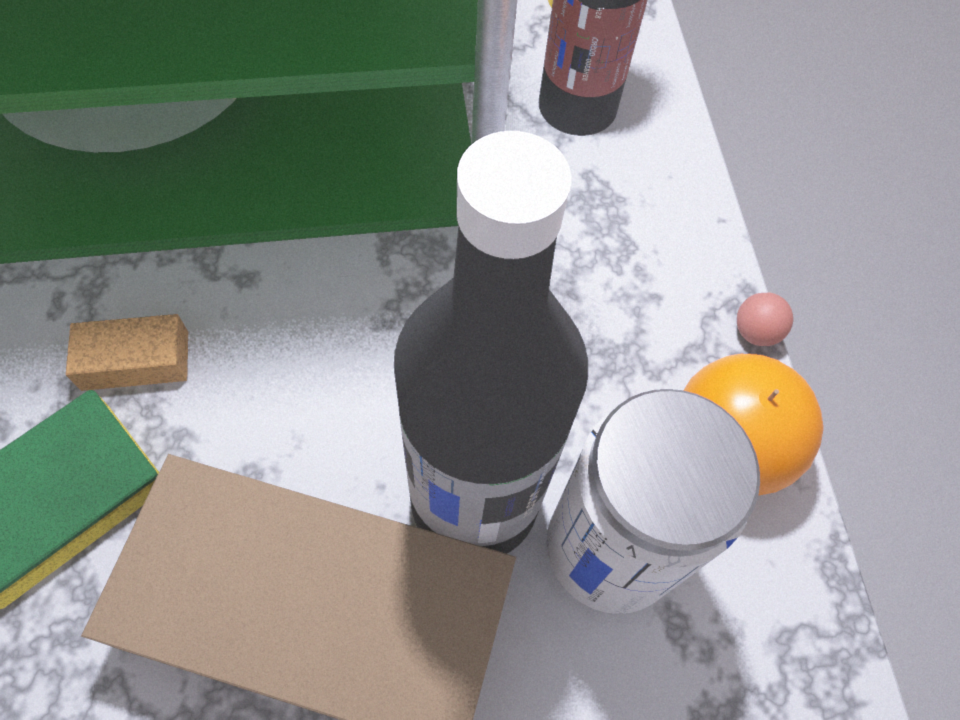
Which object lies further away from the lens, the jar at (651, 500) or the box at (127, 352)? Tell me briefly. The box is the farther one.
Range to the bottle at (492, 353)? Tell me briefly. It's 27.4 cm away.
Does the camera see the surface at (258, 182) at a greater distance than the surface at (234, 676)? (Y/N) Y
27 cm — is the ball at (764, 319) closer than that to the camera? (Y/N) N
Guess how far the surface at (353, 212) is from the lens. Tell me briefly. Looks like 55.9 cm.
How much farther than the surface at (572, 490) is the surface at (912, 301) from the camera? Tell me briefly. 110.2 cm behind.
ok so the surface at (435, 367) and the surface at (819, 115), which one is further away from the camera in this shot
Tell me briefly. The surface at (819, 115) is more distant.
